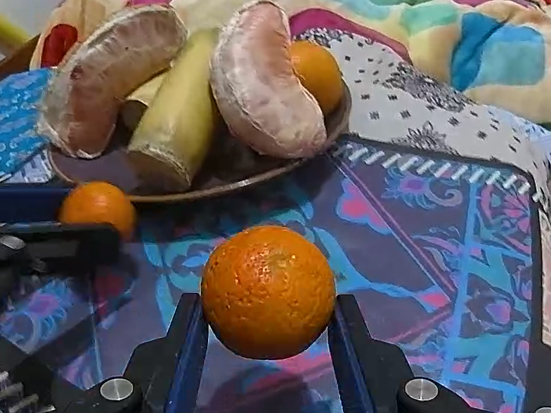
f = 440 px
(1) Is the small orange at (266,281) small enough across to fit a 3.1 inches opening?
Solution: yes
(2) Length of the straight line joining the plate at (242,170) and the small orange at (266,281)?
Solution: 4.8 inches
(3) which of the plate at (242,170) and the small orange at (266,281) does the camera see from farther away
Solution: the plate
